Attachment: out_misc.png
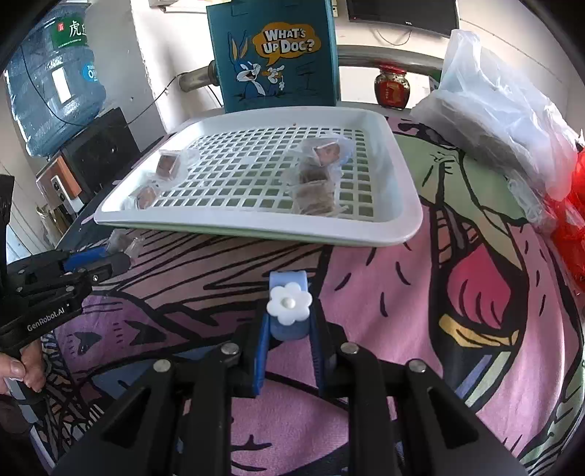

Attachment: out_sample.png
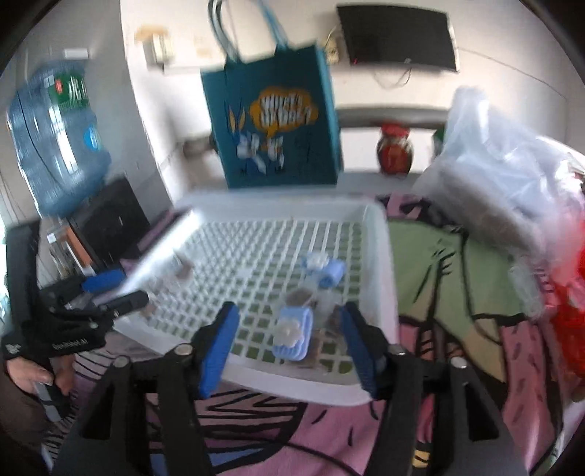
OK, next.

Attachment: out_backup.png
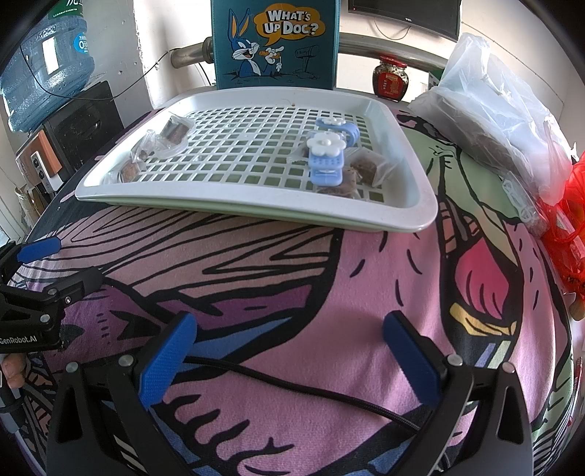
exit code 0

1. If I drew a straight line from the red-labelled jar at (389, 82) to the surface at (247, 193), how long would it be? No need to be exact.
18 inches
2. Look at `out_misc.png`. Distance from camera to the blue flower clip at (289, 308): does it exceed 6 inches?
No
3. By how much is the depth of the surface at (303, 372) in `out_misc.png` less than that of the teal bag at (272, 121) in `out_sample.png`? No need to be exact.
12 inches
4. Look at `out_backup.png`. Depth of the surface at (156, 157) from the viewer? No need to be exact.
7 inches
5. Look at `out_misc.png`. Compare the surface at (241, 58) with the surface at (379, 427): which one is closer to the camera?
The surface at (379, 427)
